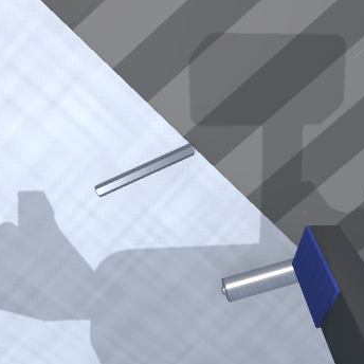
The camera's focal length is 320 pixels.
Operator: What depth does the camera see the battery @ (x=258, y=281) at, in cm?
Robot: about 14.0 centimeters
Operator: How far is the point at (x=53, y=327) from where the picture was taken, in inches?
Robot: about 5.6 inches
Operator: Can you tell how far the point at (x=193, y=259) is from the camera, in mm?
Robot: about 145 millimeters
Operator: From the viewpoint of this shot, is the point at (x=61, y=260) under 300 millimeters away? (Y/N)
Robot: Y
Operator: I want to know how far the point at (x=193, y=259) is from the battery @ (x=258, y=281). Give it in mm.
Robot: about 29 millimeters
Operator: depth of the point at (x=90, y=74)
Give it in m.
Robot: about 0.125 meters
